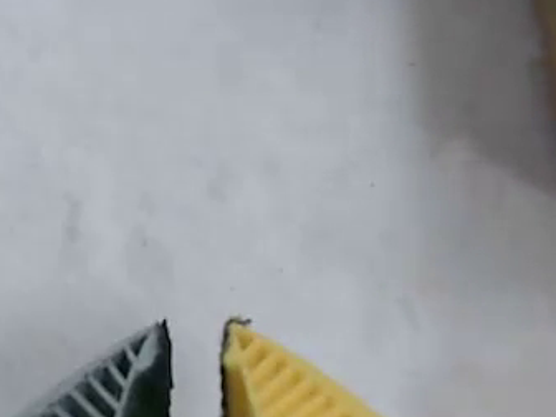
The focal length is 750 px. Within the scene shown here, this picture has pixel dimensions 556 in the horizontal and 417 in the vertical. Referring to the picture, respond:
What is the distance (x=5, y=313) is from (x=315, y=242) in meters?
0.078

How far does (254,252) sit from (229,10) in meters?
0.075

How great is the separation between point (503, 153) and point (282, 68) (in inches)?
2.43

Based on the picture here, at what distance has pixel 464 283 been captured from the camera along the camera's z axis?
0.179 m

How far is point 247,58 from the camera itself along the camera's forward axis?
8.17 inches

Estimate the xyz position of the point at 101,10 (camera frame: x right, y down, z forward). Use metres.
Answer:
(-0.052, -0.058, 0.216)

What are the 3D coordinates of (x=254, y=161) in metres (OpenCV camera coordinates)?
(-0.006, -0.012, 0.194)

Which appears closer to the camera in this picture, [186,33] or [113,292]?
[113,292]

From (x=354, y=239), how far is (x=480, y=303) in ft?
0.106

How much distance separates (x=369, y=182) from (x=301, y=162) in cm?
1.8

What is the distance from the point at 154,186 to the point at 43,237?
0.031 m

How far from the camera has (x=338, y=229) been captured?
18.6 cm

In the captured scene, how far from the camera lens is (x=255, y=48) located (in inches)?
8.22

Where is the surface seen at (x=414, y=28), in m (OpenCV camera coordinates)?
(0.037, -0.049, 0.209)

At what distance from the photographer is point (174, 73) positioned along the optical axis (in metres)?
0.206

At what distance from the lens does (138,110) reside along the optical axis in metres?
0.202

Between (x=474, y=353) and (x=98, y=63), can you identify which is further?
(x=98, y=63)

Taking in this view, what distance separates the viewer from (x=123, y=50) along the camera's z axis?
21.0cm

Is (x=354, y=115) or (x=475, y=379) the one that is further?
(x=354, y=115)

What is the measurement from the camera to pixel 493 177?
19.0 centimetres

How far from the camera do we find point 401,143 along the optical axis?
195 mm
